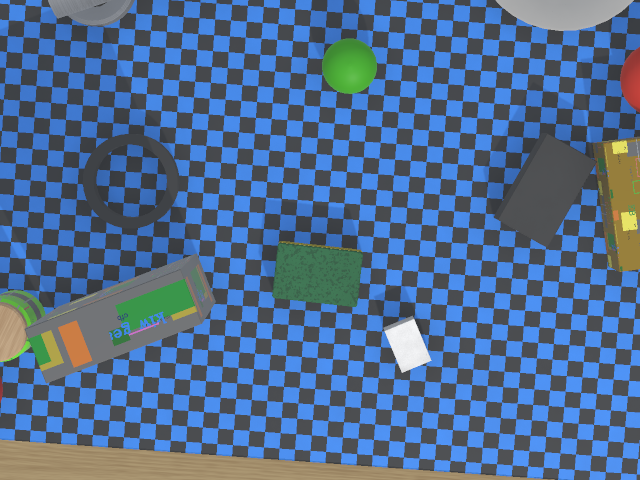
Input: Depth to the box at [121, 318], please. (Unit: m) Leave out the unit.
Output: 1.58
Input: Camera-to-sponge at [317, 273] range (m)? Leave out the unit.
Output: 1.75
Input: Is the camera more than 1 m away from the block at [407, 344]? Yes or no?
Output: yes
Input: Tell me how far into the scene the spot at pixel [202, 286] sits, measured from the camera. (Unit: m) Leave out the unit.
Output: 1.72
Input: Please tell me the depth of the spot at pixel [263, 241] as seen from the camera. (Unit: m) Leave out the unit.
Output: 1.79
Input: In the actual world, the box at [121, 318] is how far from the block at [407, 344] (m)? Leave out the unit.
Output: 0.33
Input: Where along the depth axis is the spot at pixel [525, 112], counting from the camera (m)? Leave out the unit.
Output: 1.78
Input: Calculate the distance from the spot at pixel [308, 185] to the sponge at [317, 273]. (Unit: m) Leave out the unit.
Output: 0.10
